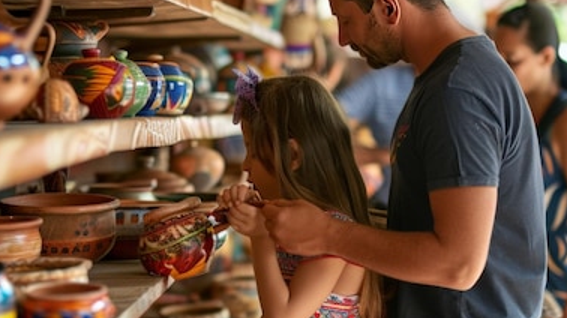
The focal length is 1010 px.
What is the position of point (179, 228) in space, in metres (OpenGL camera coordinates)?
(-0.22, -0.15, -2.15)

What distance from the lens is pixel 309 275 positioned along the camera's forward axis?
2.21 meters

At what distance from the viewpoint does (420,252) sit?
1.97m

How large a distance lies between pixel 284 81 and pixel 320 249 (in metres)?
0.50

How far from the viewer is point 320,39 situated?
20.2ft

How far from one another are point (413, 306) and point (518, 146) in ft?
1.34

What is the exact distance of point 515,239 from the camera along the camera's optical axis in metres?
2.15

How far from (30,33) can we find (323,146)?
1.14 metres

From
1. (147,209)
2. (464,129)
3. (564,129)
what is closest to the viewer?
(464,129)

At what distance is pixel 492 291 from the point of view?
214cm

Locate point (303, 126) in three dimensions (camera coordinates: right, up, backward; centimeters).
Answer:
(5, 7, -235)

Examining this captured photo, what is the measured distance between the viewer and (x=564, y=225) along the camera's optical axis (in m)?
3.21

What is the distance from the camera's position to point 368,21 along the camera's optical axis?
2162mm

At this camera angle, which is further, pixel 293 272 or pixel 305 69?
pixel 305 69

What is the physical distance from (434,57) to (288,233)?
1.59 ft

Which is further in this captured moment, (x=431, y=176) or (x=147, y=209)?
(x=147, y=209)

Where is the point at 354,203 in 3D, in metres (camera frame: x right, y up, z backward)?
(0.17, -0.10, -2.38)

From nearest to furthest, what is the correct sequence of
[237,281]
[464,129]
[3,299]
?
1. [3,299]
2. [464,129]
3. [237,281]

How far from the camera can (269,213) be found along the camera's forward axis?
2134 millimetres

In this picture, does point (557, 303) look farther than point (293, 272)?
Yes

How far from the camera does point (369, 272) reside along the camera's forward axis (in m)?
2.31

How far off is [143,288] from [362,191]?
0.70 meters

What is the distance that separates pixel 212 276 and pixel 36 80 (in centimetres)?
274
